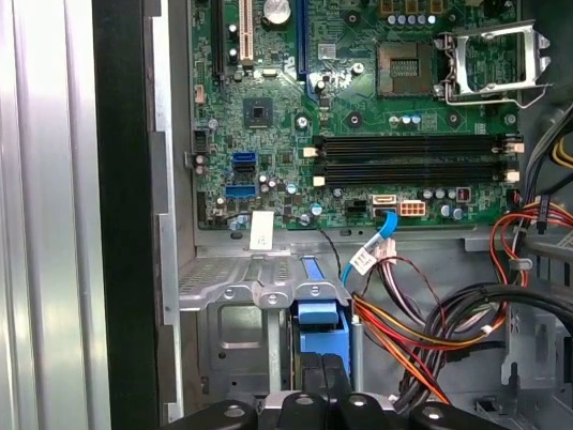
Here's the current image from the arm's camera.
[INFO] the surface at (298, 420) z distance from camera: 10.2 cm
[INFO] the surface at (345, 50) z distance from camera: 31.2 cm
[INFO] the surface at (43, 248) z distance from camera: 33.6 cm
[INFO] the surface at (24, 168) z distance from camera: 33.2 cm
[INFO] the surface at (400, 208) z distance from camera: 30.9 cm
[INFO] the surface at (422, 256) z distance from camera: 33.3 cm
